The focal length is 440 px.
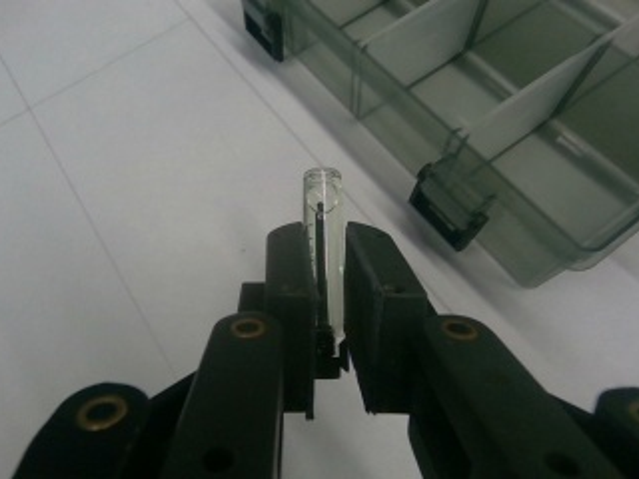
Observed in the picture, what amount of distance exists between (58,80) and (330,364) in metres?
0.205

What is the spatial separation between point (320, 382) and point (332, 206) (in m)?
0.077

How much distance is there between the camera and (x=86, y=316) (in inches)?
6.25

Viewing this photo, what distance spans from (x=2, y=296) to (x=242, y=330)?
14.5 cm

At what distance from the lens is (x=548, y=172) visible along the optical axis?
0.176m

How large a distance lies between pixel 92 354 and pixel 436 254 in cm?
13.2

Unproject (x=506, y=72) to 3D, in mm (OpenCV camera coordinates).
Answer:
(79, -71, 191)

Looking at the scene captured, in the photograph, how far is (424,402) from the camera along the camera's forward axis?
0.071 meters

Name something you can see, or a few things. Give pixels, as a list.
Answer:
- small clear glass tube [322,212]

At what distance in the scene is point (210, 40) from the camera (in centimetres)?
21.1

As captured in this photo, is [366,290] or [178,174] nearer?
[366,290]

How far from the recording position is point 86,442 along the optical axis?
5.0cm

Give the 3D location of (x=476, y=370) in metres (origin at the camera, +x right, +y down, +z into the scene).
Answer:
(0.022, 0.018, 0.062)

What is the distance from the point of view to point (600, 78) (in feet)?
0.516

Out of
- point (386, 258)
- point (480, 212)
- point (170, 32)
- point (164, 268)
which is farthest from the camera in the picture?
point (170, 32)

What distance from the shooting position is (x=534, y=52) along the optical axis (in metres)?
0.174

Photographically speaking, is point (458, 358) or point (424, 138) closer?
point (458, 358)

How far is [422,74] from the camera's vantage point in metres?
0.192
